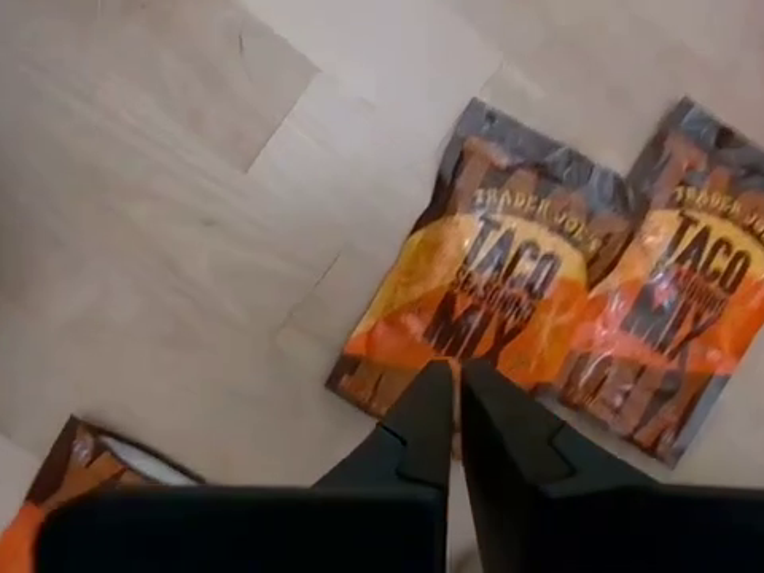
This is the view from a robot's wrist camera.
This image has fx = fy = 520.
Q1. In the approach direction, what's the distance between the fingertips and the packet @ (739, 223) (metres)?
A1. 0.102 m.

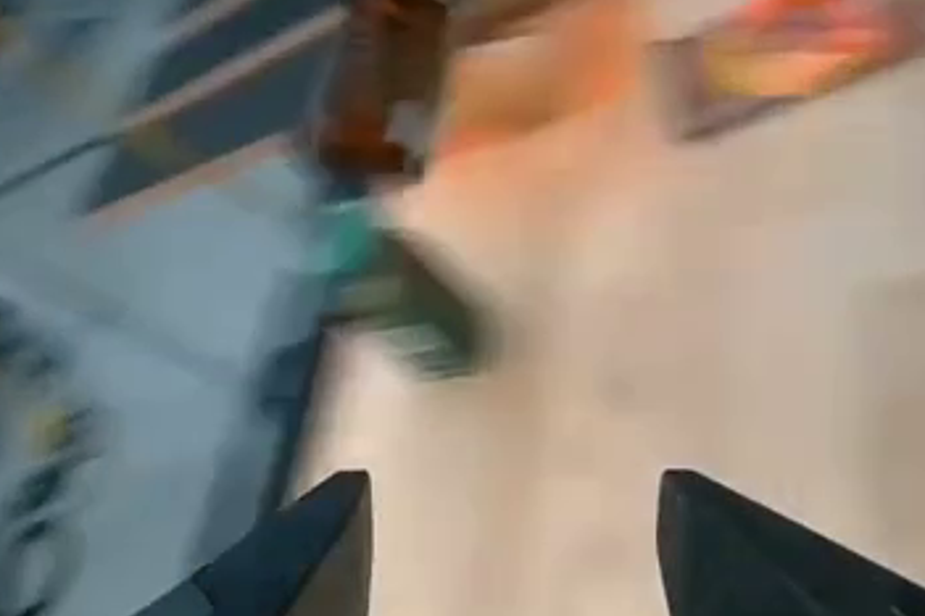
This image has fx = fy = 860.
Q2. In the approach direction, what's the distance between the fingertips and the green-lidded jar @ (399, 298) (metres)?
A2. 0.308 m.

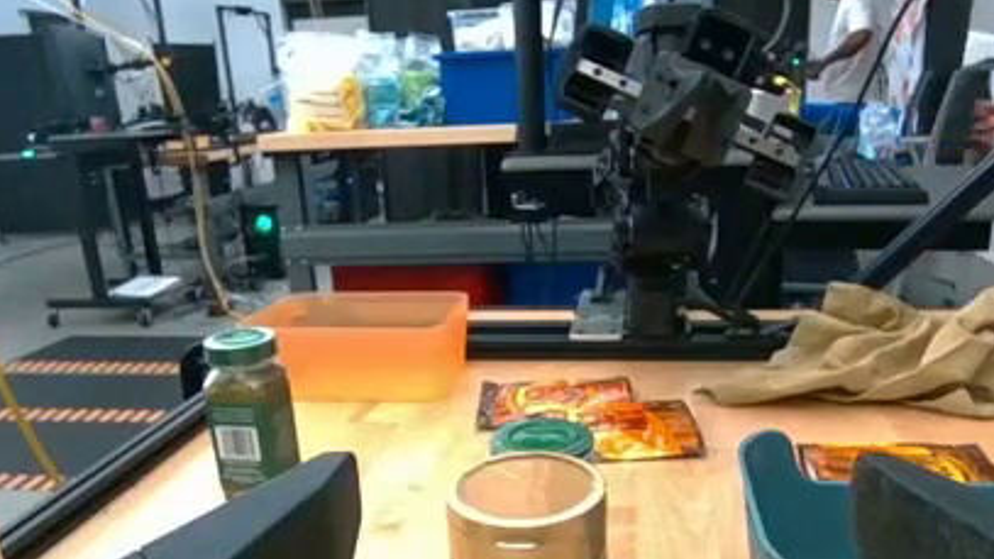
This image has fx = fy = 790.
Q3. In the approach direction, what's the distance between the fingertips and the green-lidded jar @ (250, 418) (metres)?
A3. 0.359 m.

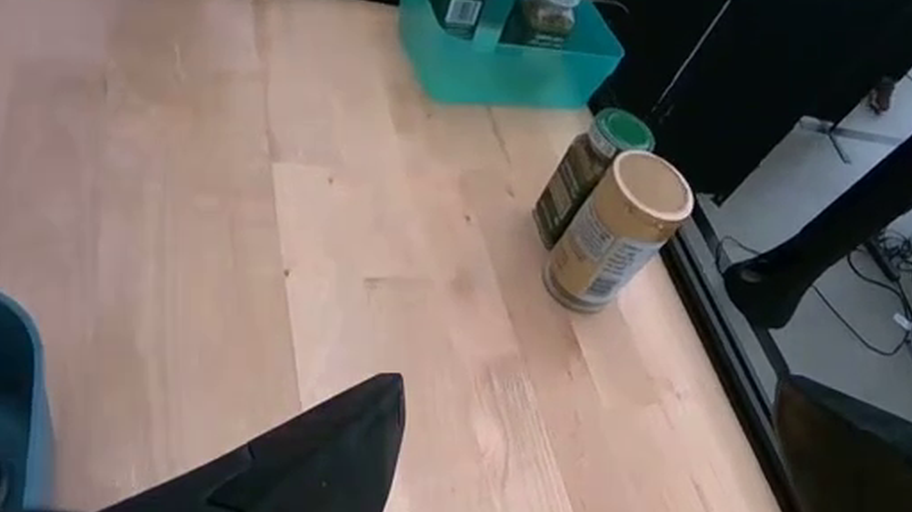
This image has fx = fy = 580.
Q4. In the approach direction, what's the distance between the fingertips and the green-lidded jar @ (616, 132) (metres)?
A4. 0.304 m.

